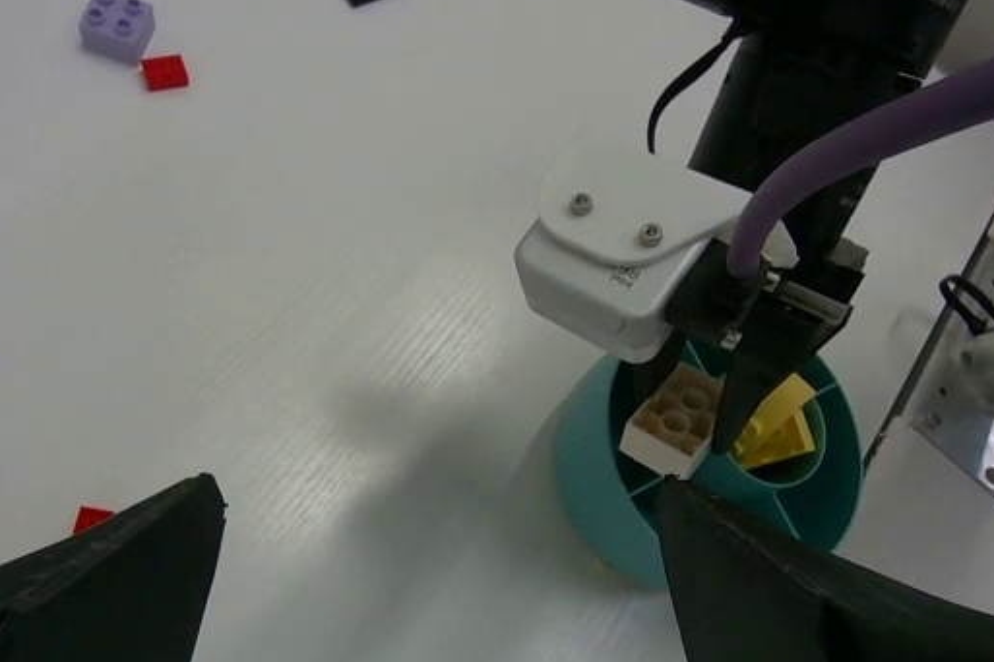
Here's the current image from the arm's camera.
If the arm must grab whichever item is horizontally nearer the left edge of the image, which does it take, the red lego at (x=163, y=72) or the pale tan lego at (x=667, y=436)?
the red lego
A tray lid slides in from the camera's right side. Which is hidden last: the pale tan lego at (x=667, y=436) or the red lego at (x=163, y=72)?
the red lego
